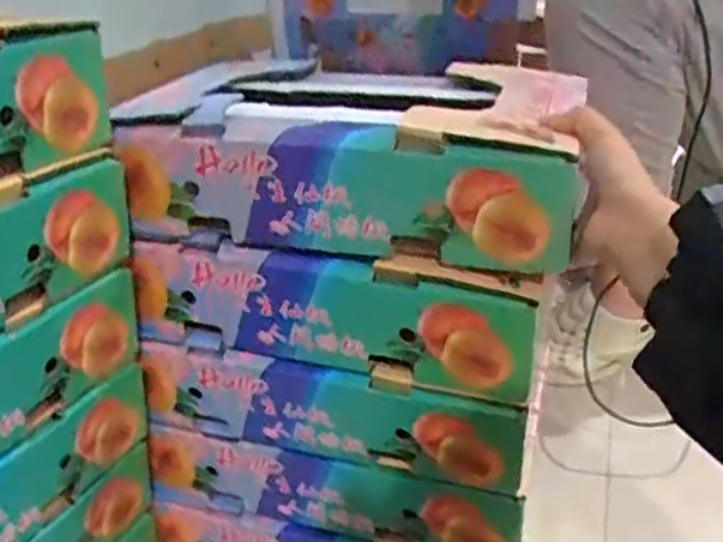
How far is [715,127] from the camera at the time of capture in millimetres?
958

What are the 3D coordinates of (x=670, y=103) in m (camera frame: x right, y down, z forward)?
(0.379, -0.205, 0.932)

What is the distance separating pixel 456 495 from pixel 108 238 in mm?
372

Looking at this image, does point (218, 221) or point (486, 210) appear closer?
point (486, 210)

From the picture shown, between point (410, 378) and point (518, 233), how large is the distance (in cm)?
15.7

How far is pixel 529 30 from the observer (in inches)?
63.56

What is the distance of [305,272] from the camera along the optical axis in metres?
0.622

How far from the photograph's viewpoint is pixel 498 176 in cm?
53.8

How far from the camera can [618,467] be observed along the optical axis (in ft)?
3.128

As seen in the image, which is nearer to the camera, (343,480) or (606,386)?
(343,480)

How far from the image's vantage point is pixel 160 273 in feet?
2.163

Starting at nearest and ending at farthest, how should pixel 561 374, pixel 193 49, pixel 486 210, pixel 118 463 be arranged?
pixel 486 210 < pixel 118 463 < pixel 561 374 < pixel 193 49

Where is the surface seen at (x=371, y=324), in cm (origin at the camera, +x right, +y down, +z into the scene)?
(0.8, 4.4, 62.3)

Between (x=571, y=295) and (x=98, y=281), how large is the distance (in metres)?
0.669

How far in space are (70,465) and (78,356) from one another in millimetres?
101

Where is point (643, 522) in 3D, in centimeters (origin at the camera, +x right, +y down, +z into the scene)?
(32.7, 29.2, 88.2)

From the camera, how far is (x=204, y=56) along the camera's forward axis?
1304mm

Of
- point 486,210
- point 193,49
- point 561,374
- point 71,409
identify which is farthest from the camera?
point 193,49

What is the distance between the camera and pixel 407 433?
0.653 meters

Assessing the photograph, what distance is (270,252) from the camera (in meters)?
0.624

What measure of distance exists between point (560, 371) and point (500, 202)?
630mm

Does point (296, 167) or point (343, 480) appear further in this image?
point (343, 480)

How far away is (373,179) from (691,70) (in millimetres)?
511
